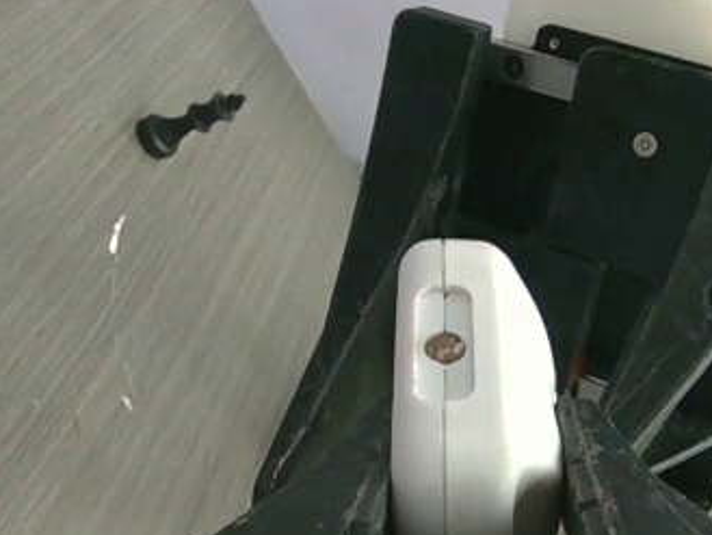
From where the camera stands, is the spot at pixel <198, 477> or the spot at pixel <191, 146> closer? Answer in a sentence.
Answer:
The spot at pixel <198, 477> is closest.
From where the camera stands, is the spot at pixel <462, 180> or the spot at pixel <297, 135> closer? Answer in a sentence.
Answer:
The spot at pixel <462, 180> is closest.
From where the camera stands, is the spot at pixel <295, 92> or the spot at pixel <230, 399> closer? Answer in a sentence.
Answer:
The spot at pixel <230, 399> is closest.
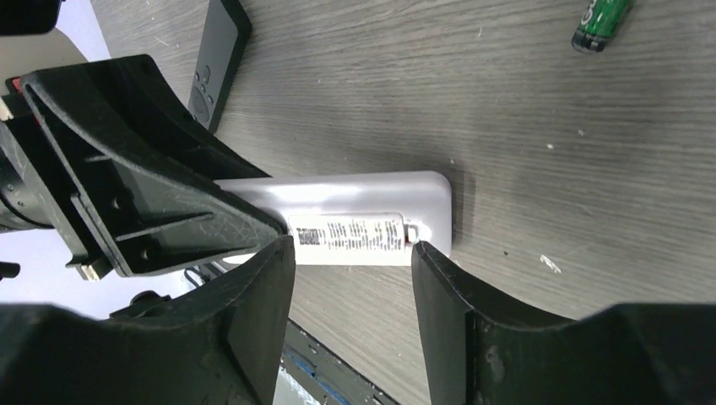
From where the camera stands, is the spot at pixel <593, 163> or the spot at pixel <454, 369> closer? Answer in a sentence.
Answer:
The spot at pixel <454, 369> is closest.
From where the camera stands, is the spot at pixel <84, 145> or the spot at pixel <685, 26> closer? Answer in a sentence.
Answer:
The spot at pixel <685, 26> is closest.
From where the camera stands, is the spot at pixel <539, 190> or the spot at pixel <173, 126> closer? Answer in a sentence.
Answer:
The spot at pixel <539, 190> is closest.
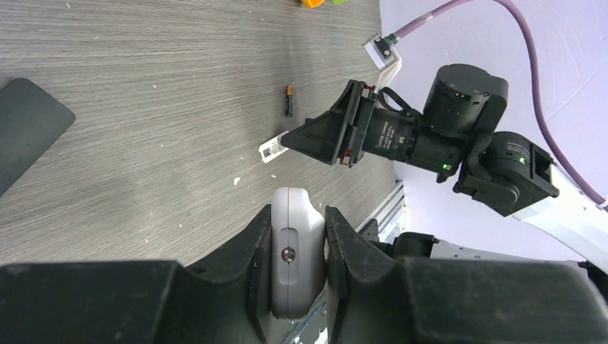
From where the camera stands, is the spot at pixel <458, 14> or the spot at pixel <252, 79> closer? Answer in a sentence.
Answer:
The spot at pixel <252, 79> is closest.
From where the camera stands, is the spot at pixel <252, 88> or the spot at pixel <371, 31> closer? Answer in a sentence.
Answer:
The spot at pixel <252, 88> is closest.
From where the camera stands, is the spot at pixel <89, 81> or the spot at pixel <426, 221> closer? Answer in a sentence.
Answer:
The spot at pixel <89, 81> is closest.
